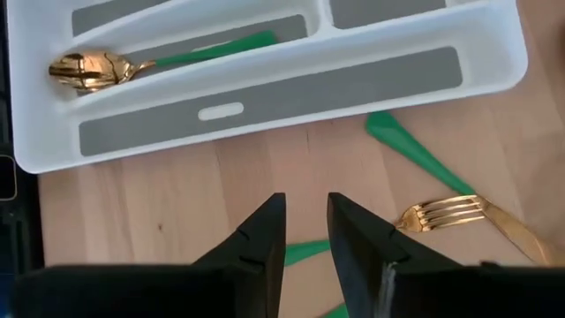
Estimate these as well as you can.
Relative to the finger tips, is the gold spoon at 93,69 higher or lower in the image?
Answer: Higher
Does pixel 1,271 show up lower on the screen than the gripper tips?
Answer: Yes
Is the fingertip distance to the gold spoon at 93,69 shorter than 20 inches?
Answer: Yes
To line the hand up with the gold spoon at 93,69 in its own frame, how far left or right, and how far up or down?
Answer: Left by 7.2 inches, up by 1.6 inches
